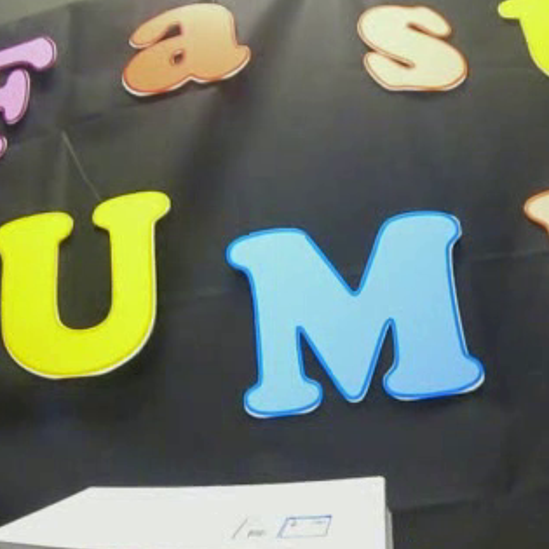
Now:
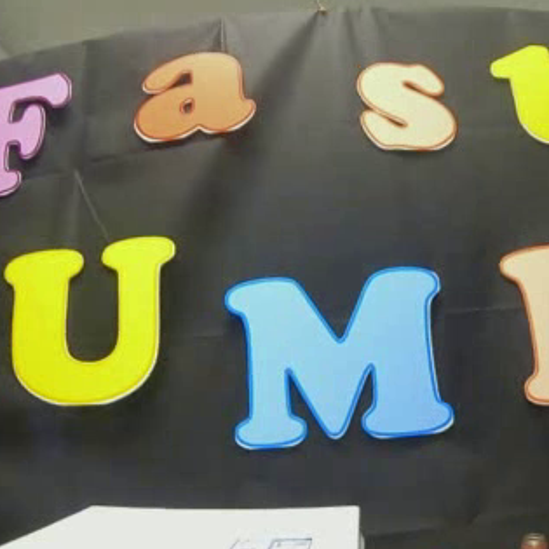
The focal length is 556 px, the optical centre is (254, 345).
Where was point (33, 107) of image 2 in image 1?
[17, 72]
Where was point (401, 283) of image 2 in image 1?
[418, 228]
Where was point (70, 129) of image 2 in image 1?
[56, 91]
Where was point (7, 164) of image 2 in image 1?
out of view
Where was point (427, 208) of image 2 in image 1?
[442, 150]
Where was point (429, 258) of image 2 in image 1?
[447, 202]
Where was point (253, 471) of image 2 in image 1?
[266, 441]
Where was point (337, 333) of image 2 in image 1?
[351, 286]
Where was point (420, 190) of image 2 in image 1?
[433, 133]
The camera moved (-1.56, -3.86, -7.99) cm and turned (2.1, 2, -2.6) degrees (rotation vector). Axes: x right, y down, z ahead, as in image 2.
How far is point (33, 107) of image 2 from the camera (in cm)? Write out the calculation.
Same point in image 1: (17, 72)
Lens distortion: too large to triangulate
Estimated depth ≈ 99.0 cm
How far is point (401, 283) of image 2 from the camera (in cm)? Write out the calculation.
Same point in image 1: (418, 228)
Lens distortion: too large to triangulate
Estimated depth ≈ 85.8 cm
